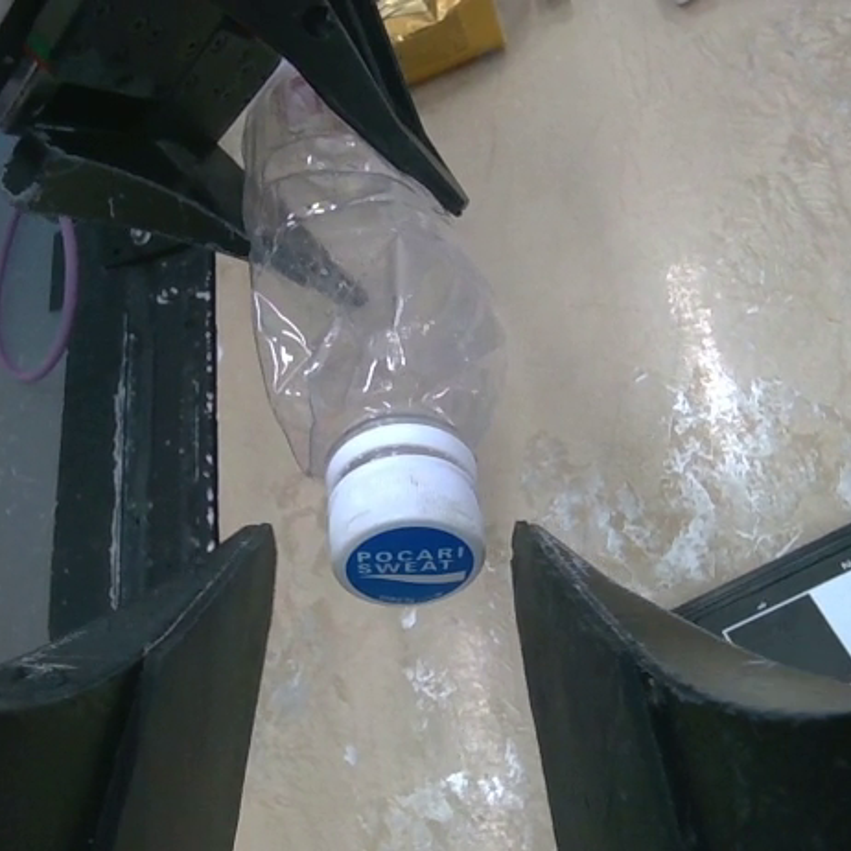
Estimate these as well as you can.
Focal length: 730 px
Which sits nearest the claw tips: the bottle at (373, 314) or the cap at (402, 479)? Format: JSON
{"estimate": "cap"}

